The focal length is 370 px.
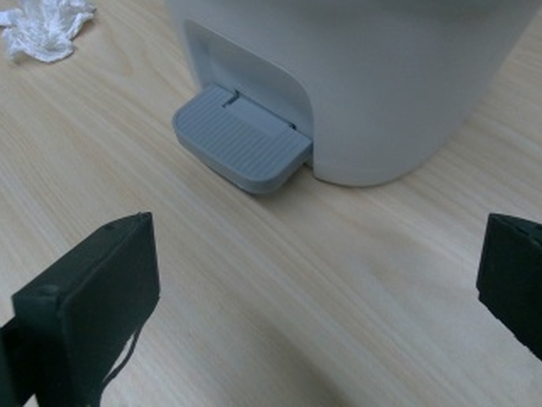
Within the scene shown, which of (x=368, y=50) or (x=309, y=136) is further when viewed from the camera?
(x=309, y=136)

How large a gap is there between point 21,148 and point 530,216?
0.954ft

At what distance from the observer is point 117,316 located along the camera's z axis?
75mm

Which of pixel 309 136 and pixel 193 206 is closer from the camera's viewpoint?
pixel 309 136

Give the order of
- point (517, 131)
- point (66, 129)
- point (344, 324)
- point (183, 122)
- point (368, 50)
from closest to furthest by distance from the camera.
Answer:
point (368, 50)
point (344, 324)
point (183, 122)
point (517, 131)
point (66, 129)

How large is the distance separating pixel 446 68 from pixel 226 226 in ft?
0.40

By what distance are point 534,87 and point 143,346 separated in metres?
0.27

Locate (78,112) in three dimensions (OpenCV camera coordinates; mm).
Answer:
(-122, -58, 237)

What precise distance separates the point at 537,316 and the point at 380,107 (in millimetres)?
90

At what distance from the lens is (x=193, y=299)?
0.18 metres

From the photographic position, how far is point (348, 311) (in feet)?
0.55

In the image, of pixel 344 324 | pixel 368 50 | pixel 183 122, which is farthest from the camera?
pixel 183 122

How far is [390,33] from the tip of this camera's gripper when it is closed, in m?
0.07

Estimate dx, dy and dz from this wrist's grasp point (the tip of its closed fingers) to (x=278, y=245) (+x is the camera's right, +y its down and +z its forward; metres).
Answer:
(-0.009, 0.014, 0.074)

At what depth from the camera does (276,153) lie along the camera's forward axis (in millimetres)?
174

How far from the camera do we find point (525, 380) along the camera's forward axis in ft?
0.49

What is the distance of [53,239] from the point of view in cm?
19.5

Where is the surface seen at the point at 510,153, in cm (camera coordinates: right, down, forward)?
(13.7, -2.9, 20.4)

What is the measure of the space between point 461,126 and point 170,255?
0.18m

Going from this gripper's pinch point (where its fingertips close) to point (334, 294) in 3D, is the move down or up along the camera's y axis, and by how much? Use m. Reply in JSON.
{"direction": "down", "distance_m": 0.036}

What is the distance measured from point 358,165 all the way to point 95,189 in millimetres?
144

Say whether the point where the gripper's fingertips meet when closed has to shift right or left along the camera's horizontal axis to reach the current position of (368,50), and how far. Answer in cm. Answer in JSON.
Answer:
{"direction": "right", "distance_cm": 1.9}

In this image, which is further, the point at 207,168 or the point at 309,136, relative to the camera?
the point at 207,168

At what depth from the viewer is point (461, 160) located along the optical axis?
204mm

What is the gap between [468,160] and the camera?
0.667 feet

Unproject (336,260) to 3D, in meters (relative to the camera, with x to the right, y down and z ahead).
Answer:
(0.032, 0.028, 0.180)

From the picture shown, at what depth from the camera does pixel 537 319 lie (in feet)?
0.24
